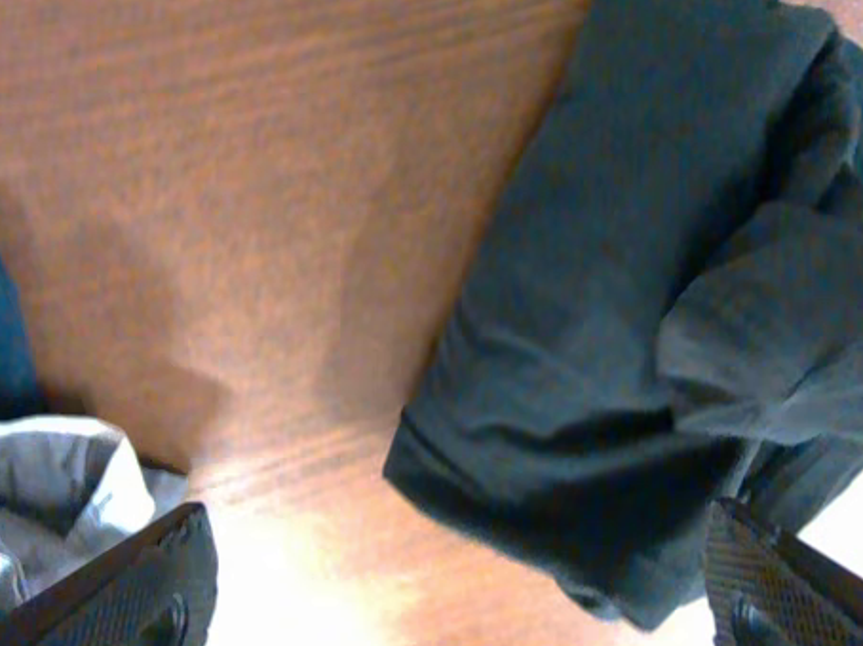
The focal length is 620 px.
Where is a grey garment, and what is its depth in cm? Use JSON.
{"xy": [46, 506], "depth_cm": 24.2}
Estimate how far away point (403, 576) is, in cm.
30.9
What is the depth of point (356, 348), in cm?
27.0
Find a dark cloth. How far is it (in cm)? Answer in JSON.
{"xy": [692, 358], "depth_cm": 18.1}
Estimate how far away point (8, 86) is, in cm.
22.3
